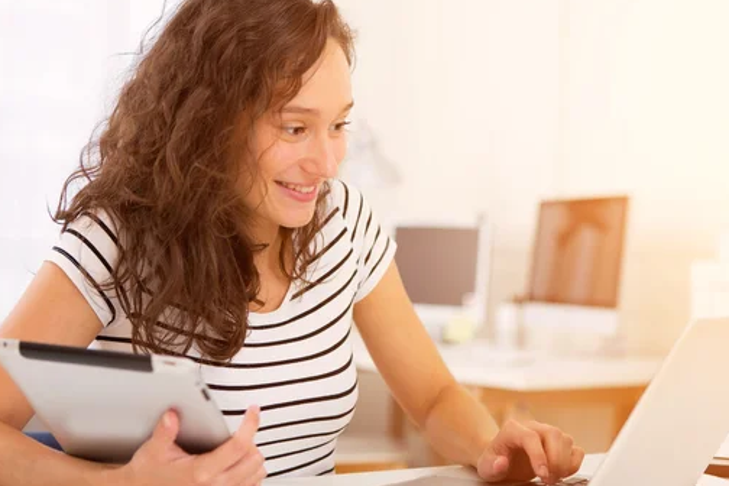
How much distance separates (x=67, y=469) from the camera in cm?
113

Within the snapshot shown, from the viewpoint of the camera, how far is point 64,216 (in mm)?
1502

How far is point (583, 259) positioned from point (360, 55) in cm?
143

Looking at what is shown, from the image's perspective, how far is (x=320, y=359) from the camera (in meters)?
1.61

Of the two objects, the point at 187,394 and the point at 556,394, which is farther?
the point at 556,394

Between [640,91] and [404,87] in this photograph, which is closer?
[640,91]

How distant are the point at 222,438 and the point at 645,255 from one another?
2.78 m

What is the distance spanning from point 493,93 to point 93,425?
320 centimetres

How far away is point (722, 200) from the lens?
337 cm

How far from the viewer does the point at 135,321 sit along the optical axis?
146 centimetres

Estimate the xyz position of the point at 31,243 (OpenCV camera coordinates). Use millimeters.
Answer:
(-1123, 3, 3681)

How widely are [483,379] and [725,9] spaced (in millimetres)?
1427

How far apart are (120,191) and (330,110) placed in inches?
12.2

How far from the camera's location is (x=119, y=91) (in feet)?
5.48

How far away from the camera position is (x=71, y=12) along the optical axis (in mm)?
3786

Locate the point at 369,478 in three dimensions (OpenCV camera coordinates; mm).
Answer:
(6, 289, 1330)

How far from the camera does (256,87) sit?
1.50 meters

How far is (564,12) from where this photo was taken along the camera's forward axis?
3.89 meters

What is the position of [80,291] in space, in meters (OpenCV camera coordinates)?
(-0.37, 0.06, 1.41)

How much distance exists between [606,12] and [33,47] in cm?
196

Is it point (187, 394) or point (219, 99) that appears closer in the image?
point (187, 394)

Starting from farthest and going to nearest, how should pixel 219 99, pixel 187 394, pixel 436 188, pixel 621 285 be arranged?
1. pixel 436 188
2. pixel 621 285
3. pixel 219 99
4. pixel 187 394

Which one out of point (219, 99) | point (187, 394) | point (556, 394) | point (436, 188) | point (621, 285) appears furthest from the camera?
point (436, 188)
